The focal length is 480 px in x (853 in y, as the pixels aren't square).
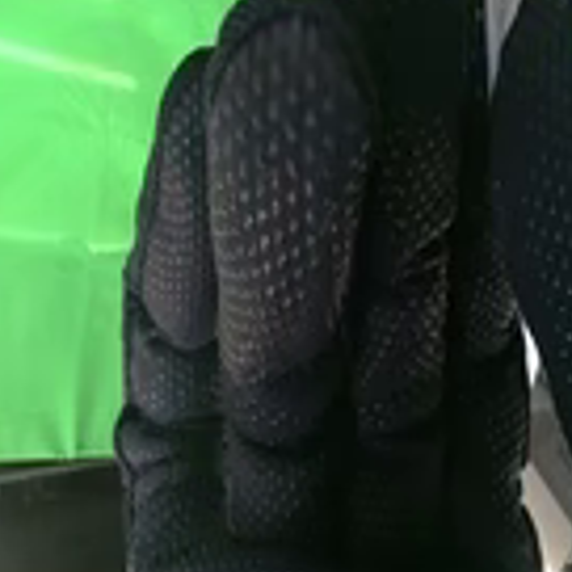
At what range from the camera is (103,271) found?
1232 millimetres

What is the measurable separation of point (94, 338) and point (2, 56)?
439 mm

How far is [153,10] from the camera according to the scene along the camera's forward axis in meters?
1.101

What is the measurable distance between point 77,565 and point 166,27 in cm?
172.0

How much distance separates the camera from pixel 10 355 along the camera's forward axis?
3.910ft

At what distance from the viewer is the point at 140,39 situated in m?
1.109

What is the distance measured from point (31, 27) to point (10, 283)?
1.119ft

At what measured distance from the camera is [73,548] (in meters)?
2.337

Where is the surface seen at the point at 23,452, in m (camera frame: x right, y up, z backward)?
(-0.670, -0.239, -1.281)

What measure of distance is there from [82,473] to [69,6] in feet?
6.043

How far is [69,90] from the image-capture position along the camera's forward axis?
3.537ft

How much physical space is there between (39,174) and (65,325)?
0.766 ft

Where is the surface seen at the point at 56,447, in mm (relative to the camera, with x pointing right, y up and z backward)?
(-605, -242, -1320)

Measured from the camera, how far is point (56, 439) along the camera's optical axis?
1.312 meters

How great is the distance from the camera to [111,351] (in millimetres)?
1305

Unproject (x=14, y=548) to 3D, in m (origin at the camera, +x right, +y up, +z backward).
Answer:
(-1.245, -0.682, -2.311)

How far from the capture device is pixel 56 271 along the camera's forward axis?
3.875 ft
